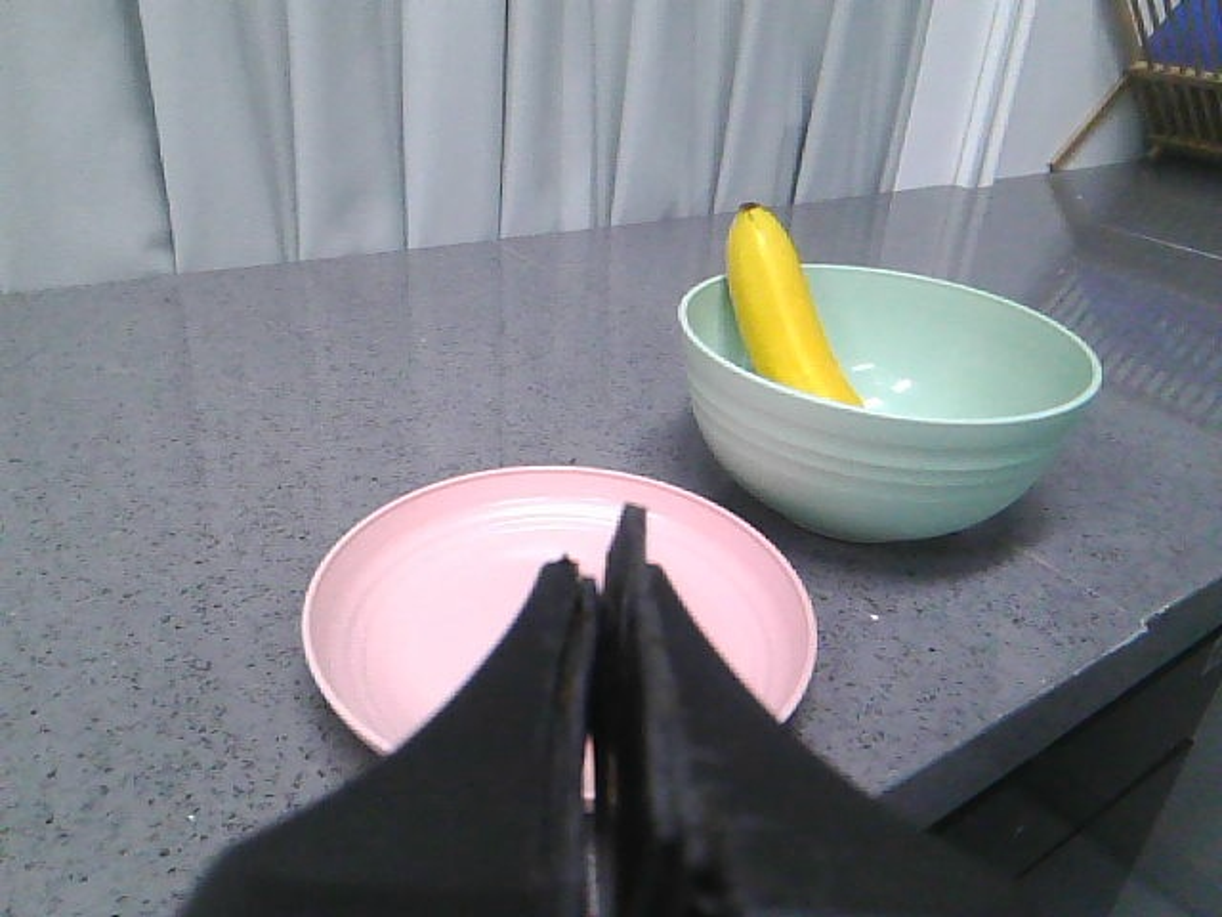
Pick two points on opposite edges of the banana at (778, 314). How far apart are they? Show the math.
True span ≈ 4.0 cm
Endpoints: (741, 331), (813, 300)
Span in the image = sqrt((813 - 741)^2 + (331 - 300)^2) = 78 px
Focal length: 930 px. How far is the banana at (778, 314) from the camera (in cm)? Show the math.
Depth = focal length * true span / span in the image = 930 * 4.0 / 78 = 47.7 cm
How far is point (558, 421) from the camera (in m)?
0.557
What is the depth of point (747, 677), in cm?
35.2
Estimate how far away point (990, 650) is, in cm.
39.4
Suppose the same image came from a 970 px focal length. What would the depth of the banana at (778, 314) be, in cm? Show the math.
Depth = focal length * true span / span in the image = 970 * 4.0 / 78 = 49.7 cm
